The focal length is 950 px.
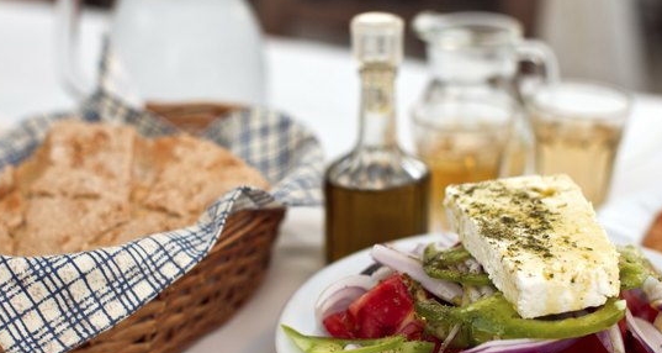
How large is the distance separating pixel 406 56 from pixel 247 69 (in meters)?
1.96

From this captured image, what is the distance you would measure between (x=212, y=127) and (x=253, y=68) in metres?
0.13

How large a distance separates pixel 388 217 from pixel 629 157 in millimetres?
447

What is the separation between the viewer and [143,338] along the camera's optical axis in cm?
72

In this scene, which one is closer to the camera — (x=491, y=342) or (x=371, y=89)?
(x=491, y=342)

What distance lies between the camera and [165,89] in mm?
1080

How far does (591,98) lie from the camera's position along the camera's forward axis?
1065mm

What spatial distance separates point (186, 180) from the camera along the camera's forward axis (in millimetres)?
809

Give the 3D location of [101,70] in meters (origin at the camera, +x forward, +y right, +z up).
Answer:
(1.02, -0.24, 0.11)

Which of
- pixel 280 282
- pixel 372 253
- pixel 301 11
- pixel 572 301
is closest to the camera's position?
pixel 572 301

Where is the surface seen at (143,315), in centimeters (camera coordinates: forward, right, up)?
(69, -14, -10)

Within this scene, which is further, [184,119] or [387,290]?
[184,119]

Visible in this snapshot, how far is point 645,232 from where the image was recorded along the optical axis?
877mm

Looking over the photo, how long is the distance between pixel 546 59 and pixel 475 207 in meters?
0.40

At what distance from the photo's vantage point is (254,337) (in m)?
0.79

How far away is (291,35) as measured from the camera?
2.06 metres

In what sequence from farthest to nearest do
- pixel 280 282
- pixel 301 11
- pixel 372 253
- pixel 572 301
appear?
pixel 301 11, pixel 280 282, pixel 372 253, pixel 572 301

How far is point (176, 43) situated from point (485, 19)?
0.35m

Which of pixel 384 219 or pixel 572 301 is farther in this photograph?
pixel 384 219

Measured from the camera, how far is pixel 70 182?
79 cm

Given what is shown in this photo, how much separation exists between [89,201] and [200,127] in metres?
0.26

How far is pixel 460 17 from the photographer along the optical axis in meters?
1.12

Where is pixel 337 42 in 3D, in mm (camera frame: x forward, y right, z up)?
(3653, 24, 512)
